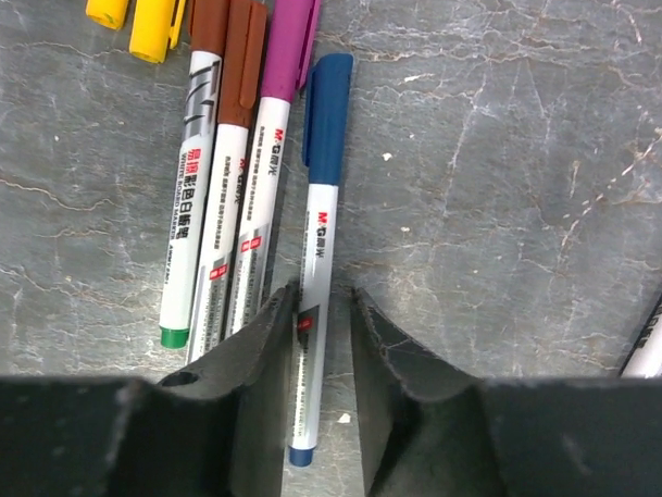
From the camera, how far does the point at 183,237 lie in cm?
14.0

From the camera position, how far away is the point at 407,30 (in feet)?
0.47

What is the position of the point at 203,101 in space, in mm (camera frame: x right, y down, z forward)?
(-41, -47, 137)

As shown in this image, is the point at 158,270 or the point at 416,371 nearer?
the point at 416,371

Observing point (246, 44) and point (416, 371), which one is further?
point (246, 44)

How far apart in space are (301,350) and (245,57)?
98 millimetres

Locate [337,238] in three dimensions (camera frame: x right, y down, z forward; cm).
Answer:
(0.2, -0.3, 15.0)

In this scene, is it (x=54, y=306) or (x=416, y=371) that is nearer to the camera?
(x=416, y=371)

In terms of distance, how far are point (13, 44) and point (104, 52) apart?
3.2 cm

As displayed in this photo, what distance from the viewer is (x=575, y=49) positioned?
0.14 m

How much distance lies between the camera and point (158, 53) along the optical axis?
0.454 ft

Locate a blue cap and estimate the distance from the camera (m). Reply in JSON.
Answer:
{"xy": [327, 107], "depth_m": 0.137}

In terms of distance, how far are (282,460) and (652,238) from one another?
5.71 inches

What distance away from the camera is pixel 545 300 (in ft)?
0.50

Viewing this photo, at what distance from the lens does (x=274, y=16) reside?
13.5cm

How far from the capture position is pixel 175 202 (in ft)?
0.46

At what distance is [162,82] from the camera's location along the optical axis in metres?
0.15

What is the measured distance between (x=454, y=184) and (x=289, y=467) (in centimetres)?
12.1
